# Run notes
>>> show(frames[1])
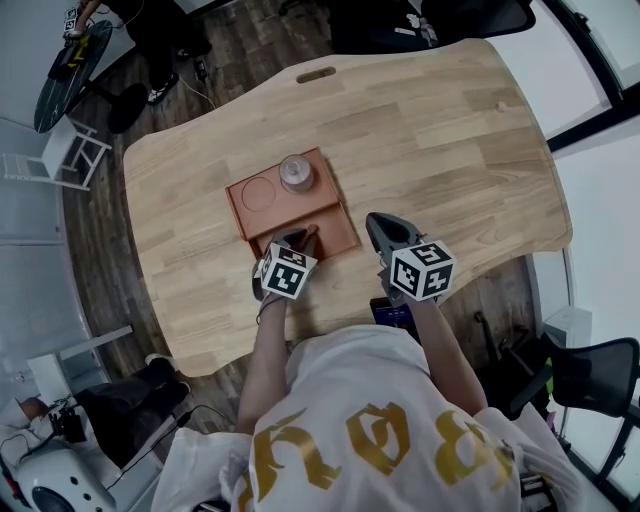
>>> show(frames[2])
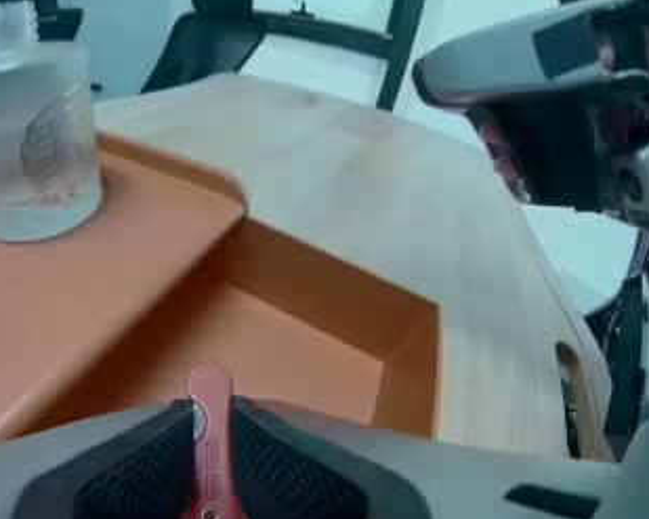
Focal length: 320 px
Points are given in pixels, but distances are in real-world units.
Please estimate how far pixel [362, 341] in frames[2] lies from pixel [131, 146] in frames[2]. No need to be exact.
About 0.18 m
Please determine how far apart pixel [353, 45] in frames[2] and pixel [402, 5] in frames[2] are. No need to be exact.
About 0.25 m
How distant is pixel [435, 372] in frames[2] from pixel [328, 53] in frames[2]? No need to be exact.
About 1.44 m
